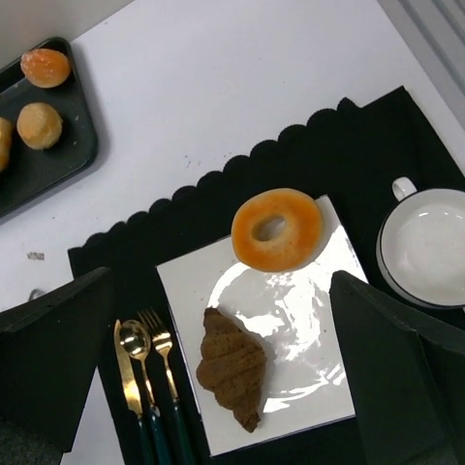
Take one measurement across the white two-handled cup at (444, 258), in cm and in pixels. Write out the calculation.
True size ≈ 10.8 cm
Opposite edges: (444, 188), (444, 308)
Size in pixels = 308 - 188 = 120 px
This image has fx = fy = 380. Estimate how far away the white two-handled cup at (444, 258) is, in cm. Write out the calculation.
Distance from the camera = focal length * true size / size in pixels = 380 * 10.8 / 120 = 34.2 cm
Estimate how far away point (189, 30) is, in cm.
53.3
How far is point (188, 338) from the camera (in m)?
0.42
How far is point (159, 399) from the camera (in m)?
0.43
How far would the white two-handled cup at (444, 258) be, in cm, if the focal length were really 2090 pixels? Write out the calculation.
Distance from the camera = focal length * true size / size in pixels = 2090 * 10.8 / 120 = 188.1 cm
